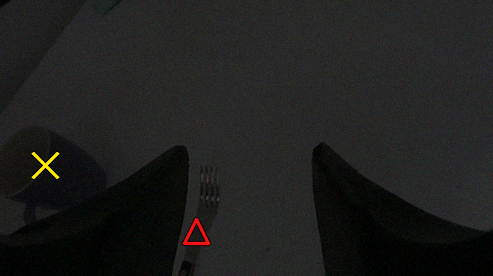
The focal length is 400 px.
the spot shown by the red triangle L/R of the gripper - Left.
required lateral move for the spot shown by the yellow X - Left.
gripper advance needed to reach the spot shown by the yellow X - 13 cm.
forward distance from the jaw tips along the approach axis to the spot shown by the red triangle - 8 cm.
